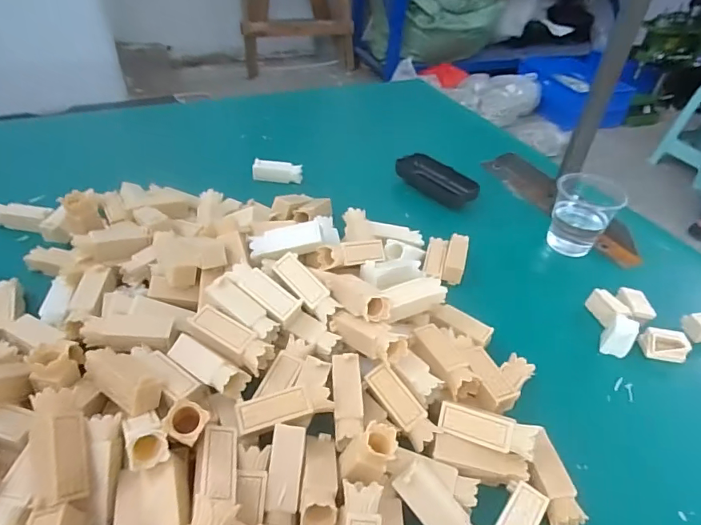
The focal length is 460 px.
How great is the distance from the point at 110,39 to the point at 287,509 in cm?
268.8

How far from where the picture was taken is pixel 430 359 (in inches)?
13.60

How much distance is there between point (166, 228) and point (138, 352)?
0.136 metres

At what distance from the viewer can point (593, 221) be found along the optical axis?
0.509 meters

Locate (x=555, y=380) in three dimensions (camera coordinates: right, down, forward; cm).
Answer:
(17.2, 9.9, 38.8)

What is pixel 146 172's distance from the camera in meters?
1.162

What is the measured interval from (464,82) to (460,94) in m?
0.182

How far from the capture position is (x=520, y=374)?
363mm

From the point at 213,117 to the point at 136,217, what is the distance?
876 millimetres

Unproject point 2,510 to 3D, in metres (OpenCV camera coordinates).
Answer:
(-0.183, 0.130, 0.243)

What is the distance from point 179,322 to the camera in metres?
0.355

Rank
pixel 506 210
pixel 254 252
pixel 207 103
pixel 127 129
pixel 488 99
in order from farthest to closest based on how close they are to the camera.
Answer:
pixel 488 99 → pixel 207 103 → pixel 127 129 → pixel 506 210 → pixel 254 252

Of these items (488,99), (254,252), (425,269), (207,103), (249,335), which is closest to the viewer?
(249,335)

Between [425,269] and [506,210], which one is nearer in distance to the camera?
[425,269]

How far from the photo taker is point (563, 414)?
0.364 metres

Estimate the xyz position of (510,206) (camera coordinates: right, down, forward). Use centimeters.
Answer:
(20.0, -7.1, 57.9)

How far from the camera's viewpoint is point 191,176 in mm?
1259

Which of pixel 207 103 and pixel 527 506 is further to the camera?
pixel 207 103

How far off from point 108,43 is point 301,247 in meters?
2.507

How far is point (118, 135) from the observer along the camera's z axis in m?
1.089

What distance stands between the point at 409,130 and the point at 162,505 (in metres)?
0.774

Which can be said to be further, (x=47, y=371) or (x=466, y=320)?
(x=466, y=320)

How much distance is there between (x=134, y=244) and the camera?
435mm
